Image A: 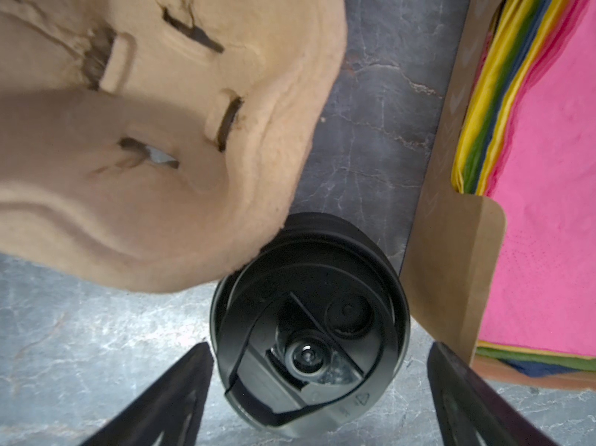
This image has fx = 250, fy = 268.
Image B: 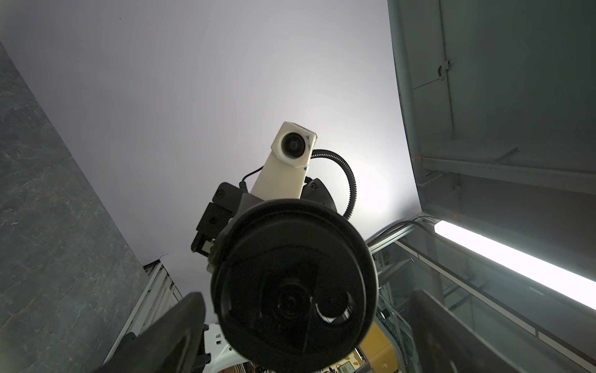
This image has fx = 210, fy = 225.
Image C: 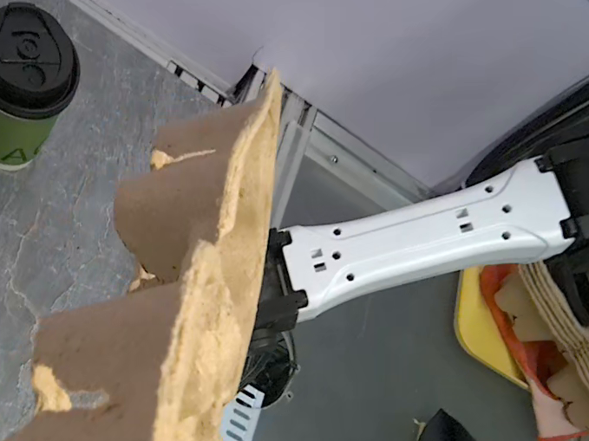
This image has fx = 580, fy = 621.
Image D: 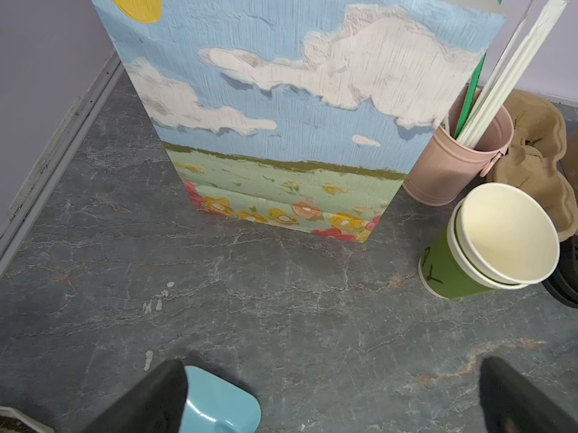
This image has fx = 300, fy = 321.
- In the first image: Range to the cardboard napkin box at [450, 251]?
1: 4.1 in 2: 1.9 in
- 1: 4.1 in
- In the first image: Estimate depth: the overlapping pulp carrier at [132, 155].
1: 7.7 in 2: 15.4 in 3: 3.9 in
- 3: 3.9 in
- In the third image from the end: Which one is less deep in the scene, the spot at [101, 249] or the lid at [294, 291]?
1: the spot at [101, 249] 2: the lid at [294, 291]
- 2: the lid at [294, 291]
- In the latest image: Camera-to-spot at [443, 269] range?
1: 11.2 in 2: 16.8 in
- 1: 11.2 in
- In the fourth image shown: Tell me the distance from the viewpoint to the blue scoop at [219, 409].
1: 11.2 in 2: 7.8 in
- 1: 11.2 in
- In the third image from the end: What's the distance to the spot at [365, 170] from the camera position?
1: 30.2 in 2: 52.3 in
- 1: 30.2 in
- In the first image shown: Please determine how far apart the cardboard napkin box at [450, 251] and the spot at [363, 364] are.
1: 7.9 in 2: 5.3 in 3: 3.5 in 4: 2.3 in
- 4: 2.3 in
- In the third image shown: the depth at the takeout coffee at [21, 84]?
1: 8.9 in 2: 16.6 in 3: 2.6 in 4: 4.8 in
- 2: 16.6 in
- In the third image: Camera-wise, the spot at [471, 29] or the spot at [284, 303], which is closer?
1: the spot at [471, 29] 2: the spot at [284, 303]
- 2: the spot at [284, 303]
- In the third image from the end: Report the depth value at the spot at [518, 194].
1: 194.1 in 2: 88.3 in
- 2: 88.3 in
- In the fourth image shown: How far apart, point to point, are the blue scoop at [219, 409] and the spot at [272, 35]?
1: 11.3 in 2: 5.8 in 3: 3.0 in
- 1: 11.3 in
